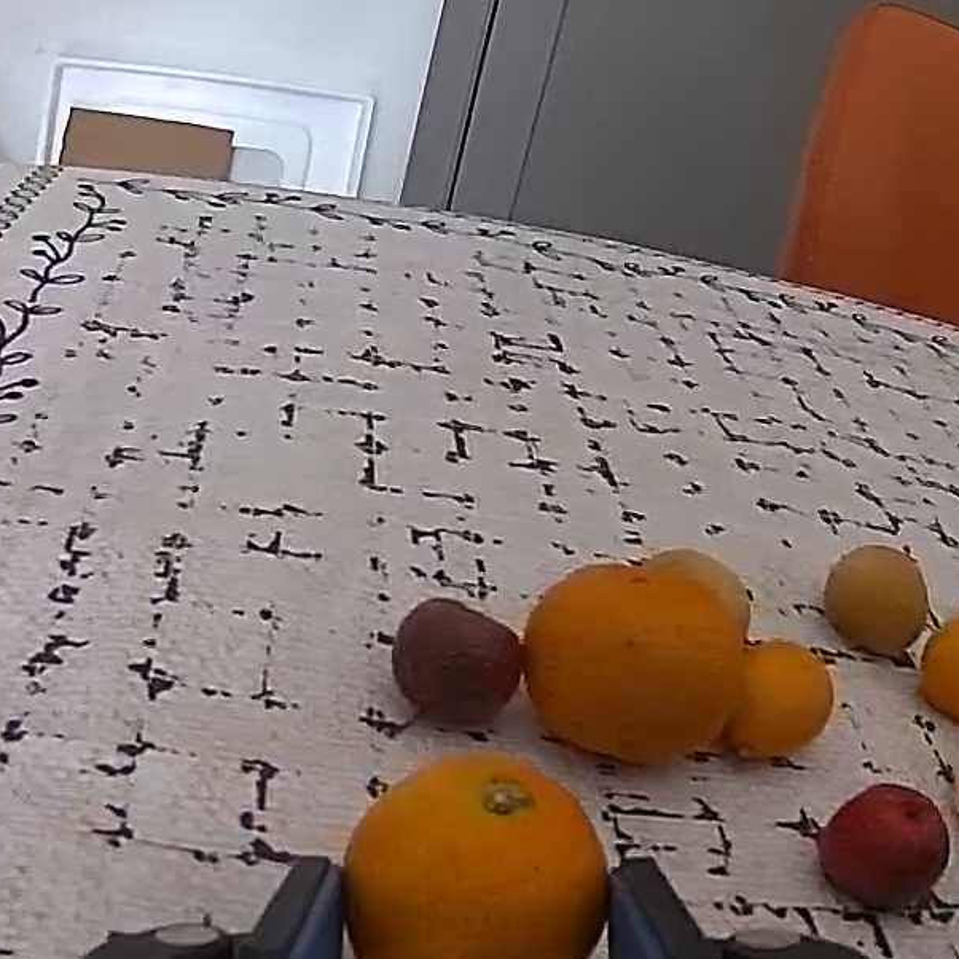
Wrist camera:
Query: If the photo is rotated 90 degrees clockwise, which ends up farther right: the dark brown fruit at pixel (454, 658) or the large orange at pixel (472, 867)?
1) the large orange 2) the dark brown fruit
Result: 2
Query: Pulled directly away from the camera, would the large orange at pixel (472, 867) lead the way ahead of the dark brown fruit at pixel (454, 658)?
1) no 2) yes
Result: 1
